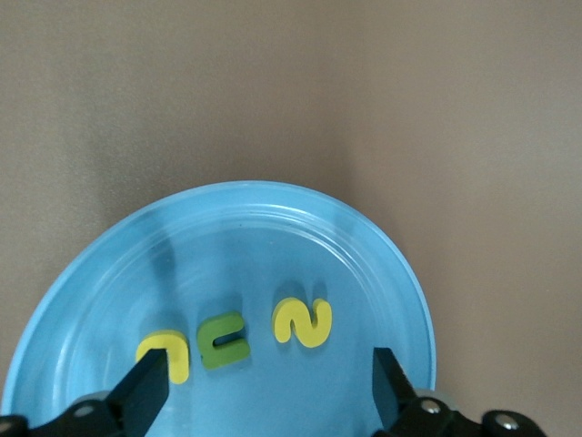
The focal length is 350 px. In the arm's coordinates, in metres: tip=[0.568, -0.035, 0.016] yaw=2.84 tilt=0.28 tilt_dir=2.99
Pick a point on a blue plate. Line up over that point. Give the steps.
Blue plate: pixel (255, 236)
Going straight down, the gripper lands at: (264, 342)
Offset right in the picture ≈ -0.003 m
Offset up in the picture ≈ 0.054 m
Picture right, in the arm's axes = (cos(yaw), sin(yaw)) = (cos(2.84), sin(2.84)) = (-0.955, 0.297)
Picture up, in the arm's axes = (-sin(yaw), cos(yaw)) = (-0.297, -0.955)
Move = offset right × picture right + offset up × picture up = -0.003 × (-0.955, 0.297) + 0.054 × (-0.297, -0.955) = (-0.013, -0.052) m
New position = tip + move = (0.568, -0.035) + (-0.013, -0.052) = (0.555, -0.087) m
Distance to move = √((-0.013)² + (-0.052)²) = 0.054 m
Lined up already (within 0.02 m)? 0.054 ≥ 0.02, so no
